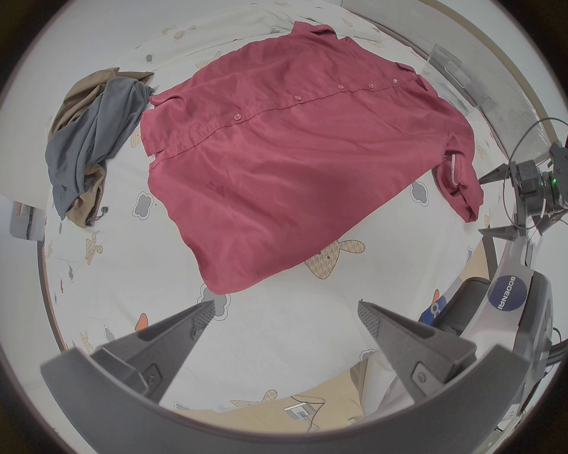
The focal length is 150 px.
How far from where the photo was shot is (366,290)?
171mm

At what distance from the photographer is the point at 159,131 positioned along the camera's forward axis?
186 mm

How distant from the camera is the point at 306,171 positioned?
0.184 metres

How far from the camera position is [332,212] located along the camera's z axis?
6.92 inches

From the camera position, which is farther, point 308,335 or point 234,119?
point 234,119

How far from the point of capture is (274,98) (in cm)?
20.8

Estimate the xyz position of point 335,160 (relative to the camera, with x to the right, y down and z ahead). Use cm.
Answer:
(6.9, -9.1, 19.2)

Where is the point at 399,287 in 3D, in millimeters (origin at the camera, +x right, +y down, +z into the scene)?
(159, 82, 172)

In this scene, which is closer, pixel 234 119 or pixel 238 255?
pixel 238 255

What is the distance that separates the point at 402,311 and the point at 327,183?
21.0 centimetres

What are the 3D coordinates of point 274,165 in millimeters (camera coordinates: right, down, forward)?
(-12, -80, 186)

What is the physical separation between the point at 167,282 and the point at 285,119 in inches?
11.26

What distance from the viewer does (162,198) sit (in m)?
0.177

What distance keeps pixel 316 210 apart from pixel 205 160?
16.4 cm

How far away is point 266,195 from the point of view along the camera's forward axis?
18.0 cm

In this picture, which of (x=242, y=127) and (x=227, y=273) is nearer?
(x=227, y=273)

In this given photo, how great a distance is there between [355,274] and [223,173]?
210 mm

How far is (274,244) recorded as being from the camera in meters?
0.170

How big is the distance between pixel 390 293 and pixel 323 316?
97 mm

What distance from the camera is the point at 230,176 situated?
0.184 meters

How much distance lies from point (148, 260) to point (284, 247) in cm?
19.6
